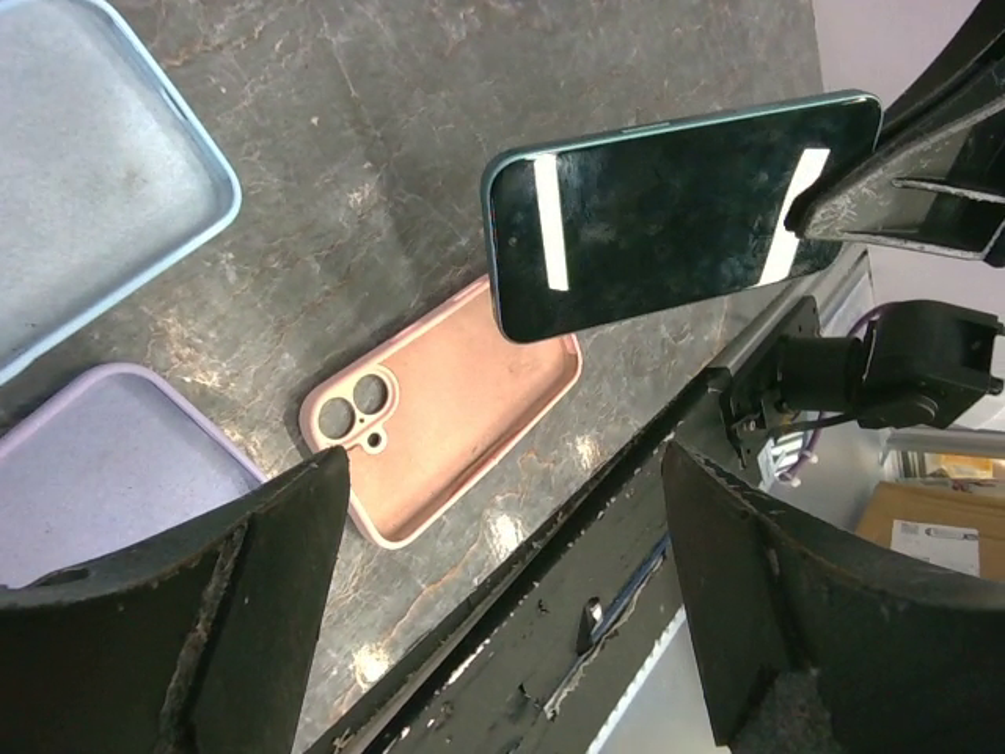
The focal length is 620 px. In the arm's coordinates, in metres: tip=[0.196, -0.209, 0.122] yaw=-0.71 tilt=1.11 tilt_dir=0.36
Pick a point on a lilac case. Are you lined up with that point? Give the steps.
Lilac case: at (116, 462)
Where the gripper would land if lowered vertically: (305, 436)
Error right in the image ~ -0.061 m
Error up in the image ~ -0.005 m
Image right, in the arm's axes = (cos(yaw), sin(yaw)) = (cos(-0.71), sin(-0.71)) = (0.758, -0.652)
Image up, in the arm's axes = (-sin(yaw), cos(yaw)) = (0.652, 0.758)
Move = error right * image right + error up * image up = -0.061 * (0.758, -0.652) + (-0.005) * (0.652, 0.758) = (-0.049, 0.036) m
New position = tip + move = (0.196, -0.209) + (-0.049, 0.036) = (0.147, -0.173) m
Length of the move = sqrt((-0.049)**2 + 0.036**2) = 0.061 m
Lined up (within 0.02 m)? 0.061 >= 0.02, so no
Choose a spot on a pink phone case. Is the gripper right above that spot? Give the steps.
Pink phone case: at (468, 391)
Where the gripper would land if lowered vertically: (305, 436)
Error right in the image ~ 0.082 m
Error up in the image ~ 0.016 m
Image right, in the arm's axes = (cos(yaw), sin(yaw)) = (cos(-0.71), sin(-0.71)) = (0.758, -0.652)
Image up, in the arm's axes = (-sin(yaw), cos(yaw)) = (0.652, 0.758)
Move = error right * image right + error up * image up = 0.082 * (0.758, -0.652) + 0.016 * (0.652, 0.758) = (0.073, -0.041) m
New position = tip + move = (0.196, -0.209) + (0.073, -0.041) = (0.269, -0.250) m
Length of the move = sqrt(0.073**2 + (-0.041)**2) = 0.084 m
Lined up (within 0.02 m)? 0.084 >= 0.02, so no
